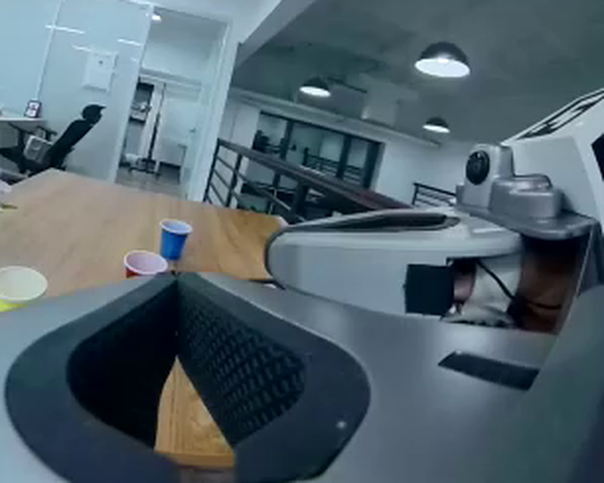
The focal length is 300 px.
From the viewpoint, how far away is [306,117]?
4.933 metres

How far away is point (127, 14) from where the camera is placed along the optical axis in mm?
2220

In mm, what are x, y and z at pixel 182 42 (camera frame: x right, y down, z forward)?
(-1471, -2700, 3245)

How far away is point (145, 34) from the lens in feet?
7.869

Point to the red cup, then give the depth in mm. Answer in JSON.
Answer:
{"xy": [143, 265], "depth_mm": 495}

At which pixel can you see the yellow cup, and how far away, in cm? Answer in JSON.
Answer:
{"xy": [16, 288], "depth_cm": 29.7}

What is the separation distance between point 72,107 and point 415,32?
4.444m

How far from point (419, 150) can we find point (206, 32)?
4637mm

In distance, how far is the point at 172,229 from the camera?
679 mm

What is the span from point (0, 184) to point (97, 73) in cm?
313.3

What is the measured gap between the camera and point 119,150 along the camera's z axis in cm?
277.5

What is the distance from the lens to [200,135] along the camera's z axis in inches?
130.21

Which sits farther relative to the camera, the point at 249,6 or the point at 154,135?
the point at 154,135

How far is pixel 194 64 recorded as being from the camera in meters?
3.509

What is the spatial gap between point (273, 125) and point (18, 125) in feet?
12.849

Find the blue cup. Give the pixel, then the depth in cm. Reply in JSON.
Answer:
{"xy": [174, 237], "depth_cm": 64.3}

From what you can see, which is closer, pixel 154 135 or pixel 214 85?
pixel 214 85

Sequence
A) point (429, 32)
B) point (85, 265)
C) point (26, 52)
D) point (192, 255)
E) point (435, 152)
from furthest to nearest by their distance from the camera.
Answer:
1. point (435, 152)
2. point (429, 32)
3. point (26, 52)
4. point (192, 255)
5. point (85, 265)

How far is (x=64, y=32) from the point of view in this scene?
196.4 cm

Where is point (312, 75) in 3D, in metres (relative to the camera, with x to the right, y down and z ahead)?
(0.351, -2.712, 4.728)
